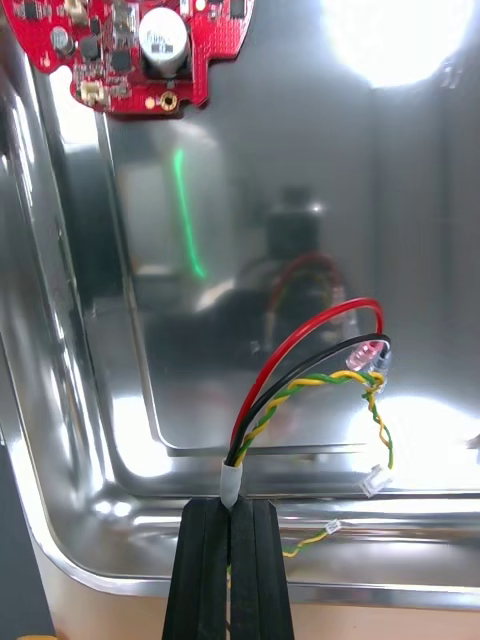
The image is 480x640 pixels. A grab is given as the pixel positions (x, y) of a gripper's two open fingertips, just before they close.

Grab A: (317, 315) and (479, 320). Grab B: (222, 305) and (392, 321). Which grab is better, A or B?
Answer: B

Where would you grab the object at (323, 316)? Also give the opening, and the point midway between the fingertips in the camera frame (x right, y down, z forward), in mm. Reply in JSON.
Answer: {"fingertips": [[252, 301], [427, 333]], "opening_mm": 64, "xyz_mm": [39, -1, 144]}

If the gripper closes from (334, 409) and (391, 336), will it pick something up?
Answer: Yes

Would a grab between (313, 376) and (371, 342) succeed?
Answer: Yes

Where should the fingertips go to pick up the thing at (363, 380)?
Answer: [[324, 393], [383, 350]]

